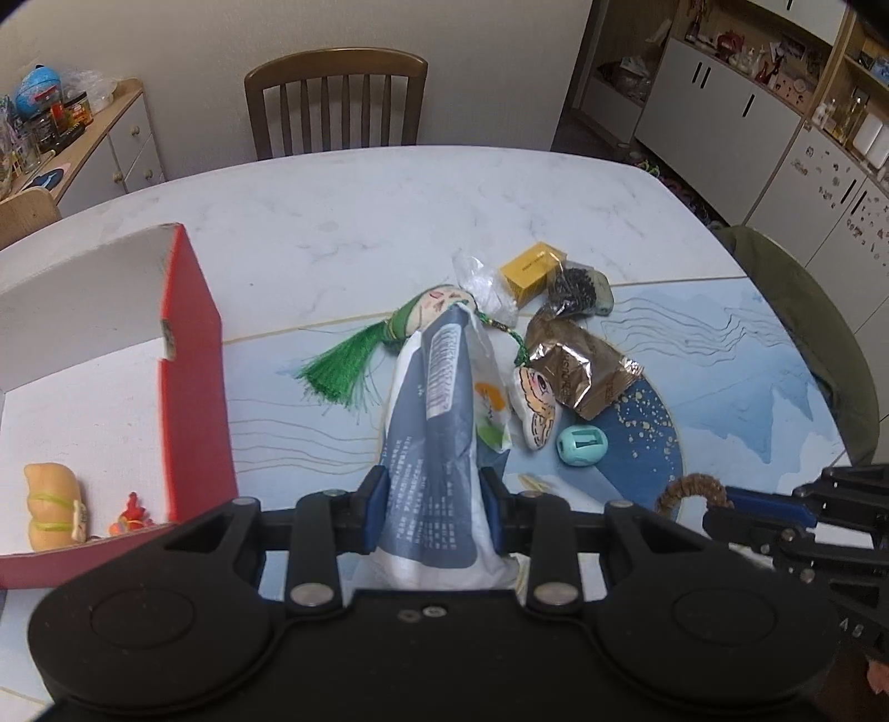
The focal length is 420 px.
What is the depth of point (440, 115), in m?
1.067
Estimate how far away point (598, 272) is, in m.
0.384
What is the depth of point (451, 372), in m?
0.134
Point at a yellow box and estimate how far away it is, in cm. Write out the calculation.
Pixel: (526, 271)
Opposite edges: (523, 252), (546, 286)
Apparent span = sqrt((546 - 523)^2 + (286 - 252)^2) = 41 px
Physical span: about 3.7 cm
Distance from the camera = focal length * physical span / apparent span = 420 * 3.7 / 41 = 37.9 cm
